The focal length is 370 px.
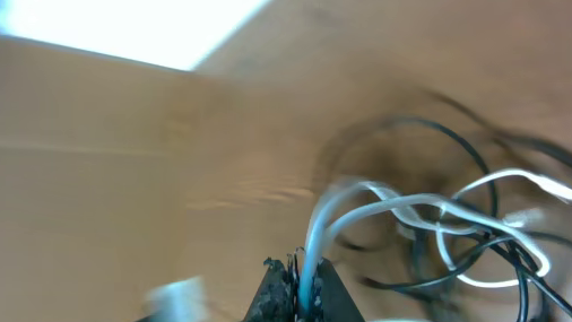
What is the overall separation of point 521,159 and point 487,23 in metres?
0.111

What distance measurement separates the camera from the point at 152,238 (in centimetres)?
84.8

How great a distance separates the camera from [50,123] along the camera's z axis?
0.760m

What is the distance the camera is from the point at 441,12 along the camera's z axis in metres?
0.318

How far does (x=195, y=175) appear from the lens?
0.762 meters

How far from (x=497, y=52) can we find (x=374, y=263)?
222 mm

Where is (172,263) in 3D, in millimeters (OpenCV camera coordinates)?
(-264, 239, 856)

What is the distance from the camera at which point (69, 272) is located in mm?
747

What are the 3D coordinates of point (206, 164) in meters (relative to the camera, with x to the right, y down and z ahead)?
(-0.155, 0.007, 0.721)

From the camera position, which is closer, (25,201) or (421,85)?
(421,85)

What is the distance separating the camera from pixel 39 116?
750mm

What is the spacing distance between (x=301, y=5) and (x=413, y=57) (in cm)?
20.7

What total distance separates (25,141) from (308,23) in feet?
2.039

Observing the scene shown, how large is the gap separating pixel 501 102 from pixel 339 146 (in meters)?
0.178

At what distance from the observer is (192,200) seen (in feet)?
2.522

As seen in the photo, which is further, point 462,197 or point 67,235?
point 67,235

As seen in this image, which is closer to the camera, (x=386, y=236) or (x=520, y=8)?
(x=520, y=8)

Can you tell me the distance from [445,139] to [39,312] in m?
0.795

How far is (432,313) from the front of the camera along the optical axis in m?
0.316

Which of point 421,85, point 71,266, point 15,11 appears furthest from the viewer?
point 71,266

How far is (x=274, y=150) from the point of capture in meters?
0.527

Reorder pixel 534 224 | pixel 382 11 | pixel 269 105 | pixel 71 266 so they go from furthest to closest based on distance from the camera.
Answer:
pixel 71 266 → pixel 269 105 → pixel 382 11 → pixel 534 224

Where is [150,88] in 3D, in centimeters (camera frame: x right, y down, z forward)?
(-32.6, -17.5, 88.9)
